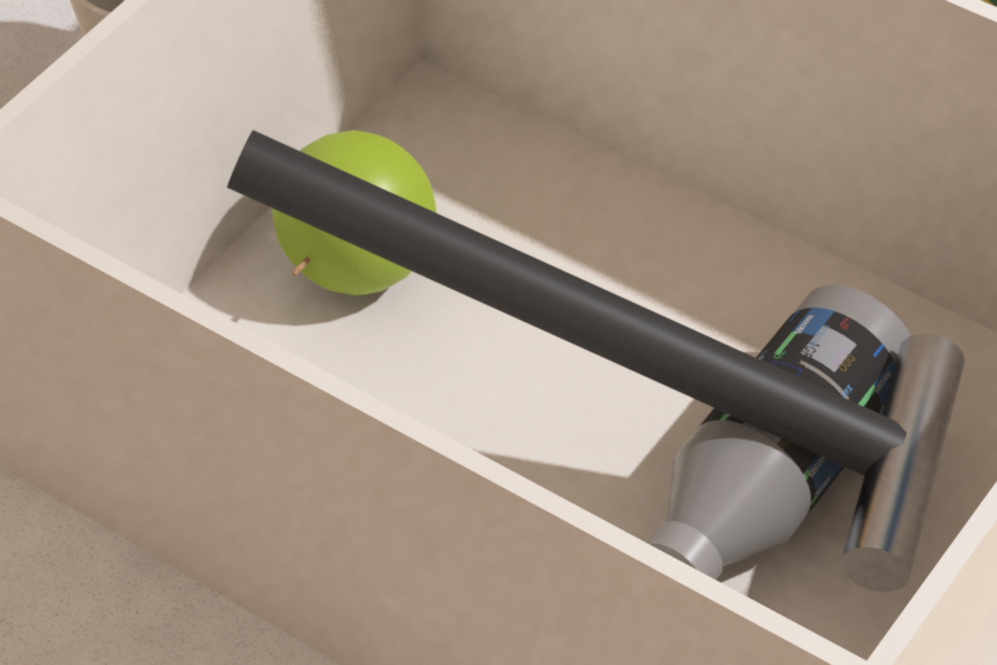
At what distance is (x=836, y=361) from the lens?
1.103 meters

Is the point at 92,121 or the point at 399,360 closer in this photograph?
the point at 92,121

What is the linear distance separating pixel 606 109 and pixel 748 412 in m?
0.223

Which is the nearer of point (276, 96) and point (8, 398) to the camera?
point (8, 398)

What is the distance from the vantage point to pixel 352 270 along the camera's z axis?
1163 mm

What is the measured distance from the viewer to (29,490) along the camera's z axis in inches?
44.79

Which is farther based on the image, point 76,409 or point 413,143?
point 413,143

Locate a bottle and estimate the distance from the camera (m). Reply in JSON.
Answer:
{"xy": [760, 471], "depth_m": 1.069}

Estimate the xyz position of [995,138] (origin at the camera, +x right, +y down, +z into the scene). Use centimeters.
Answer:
(19.8, -7.7, 110.8)

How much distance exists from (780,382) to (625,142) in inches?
8.52

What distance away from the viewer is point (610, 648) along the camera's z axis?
948mm

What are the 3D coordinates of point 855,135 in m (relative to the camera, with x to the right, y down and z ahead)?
(0.149, -0.082, 1.155)

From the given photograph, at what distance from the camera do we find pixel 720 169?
1221 millimetres

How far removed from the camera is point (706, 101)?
1197 mm

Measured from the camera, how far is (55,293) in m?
1.018

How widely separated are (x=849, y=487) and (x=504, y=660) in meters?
0.200

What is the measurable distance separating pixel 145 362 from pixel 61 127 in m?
0.113

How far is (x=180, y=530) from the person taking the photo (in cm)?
108.6
